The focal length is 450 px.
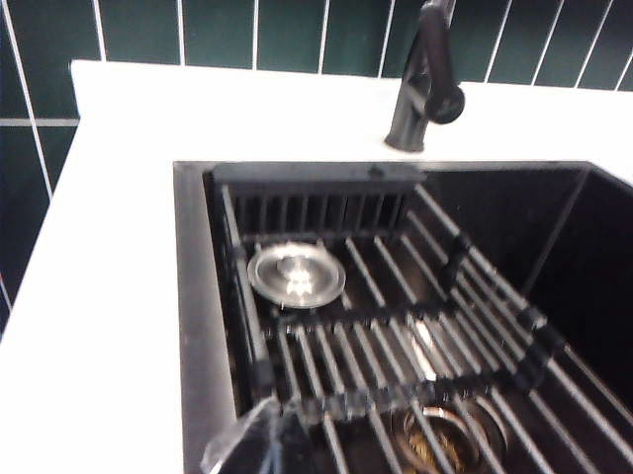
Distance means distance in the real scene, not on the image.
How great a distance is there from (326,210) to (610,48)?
496mm

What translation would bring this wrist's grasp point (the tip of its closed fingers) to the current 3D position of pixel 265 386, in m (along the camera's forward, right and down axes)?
(0.136, -0.021, 0.038)

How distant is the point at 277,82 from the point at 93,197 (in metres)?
0.255

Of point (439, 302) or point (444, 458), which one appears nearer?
point (444, 458)

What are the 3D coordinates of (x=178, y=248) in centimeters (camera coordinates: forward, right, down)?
(30.8, -10.0, 0.7)

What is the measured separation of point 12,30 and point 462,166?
470 millimetres

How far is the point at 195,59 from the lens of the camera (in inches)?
19.13

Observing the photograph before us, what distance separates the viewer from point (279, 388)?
31.5 cm

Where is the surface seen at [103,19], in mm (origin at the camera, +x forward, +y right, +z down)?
(441, -217, -215)

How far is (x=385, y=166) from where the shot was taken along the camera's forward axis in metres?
0.462

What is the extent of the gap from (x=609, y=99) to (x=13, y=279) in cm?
85.8

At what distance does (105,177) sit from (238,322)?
0.631 feet

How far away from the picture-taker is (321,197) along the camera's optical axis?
434 mm

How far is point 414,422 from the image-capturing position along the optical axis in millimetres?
308

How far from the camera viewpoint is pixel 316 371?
0.327 metres

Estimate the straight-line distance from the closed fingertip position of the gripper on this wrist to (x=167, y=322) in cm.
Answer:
17.8

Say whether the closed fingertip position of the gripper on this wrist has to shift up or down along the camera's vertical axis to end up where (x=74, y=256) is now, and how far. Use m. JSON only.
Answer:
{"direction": "up", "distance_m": 0.026}

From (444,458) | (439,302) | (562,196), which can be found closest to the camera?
(444,458)

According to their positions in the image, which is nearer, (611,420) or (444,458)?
(444,458)

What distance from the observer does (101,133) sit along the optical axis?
458mm

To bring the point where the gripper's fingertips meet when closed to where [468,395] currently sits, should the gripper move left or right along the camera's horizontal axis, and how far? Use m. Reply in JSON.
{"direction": "right", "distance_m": 0.112}

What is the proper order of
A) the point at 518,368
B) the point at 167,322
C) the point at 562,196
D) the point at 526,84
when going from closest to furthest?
the point at 167,322 < the point at 518,368 < the point at 562,196 < the point at 526,84

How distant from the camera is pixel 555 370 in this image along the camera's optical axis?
293 mm

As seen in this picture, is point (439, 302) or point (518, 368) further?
point (439, 302)

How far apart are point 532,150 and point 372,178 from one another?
269 mm

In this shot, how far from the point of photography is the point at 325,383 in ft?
1.078

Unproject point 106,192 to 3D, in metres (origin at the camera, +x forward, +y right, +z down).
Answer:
(0.363, -0.176, -0.037)
